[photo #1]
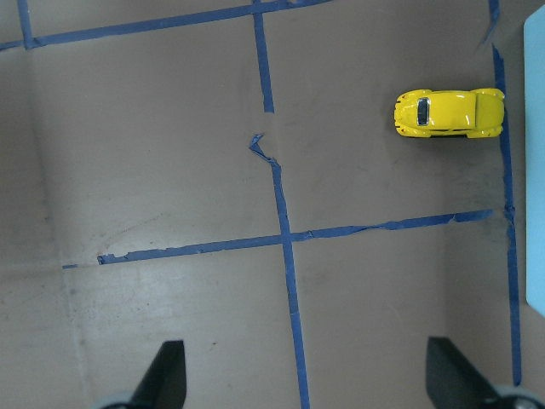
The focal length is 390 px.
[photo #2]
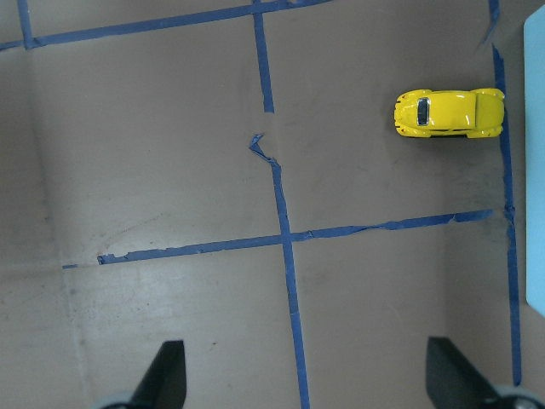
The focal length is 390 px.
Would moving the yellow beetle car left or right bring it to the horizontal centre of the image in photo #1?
left

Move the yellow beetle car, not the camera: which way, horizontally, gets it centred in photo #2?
left

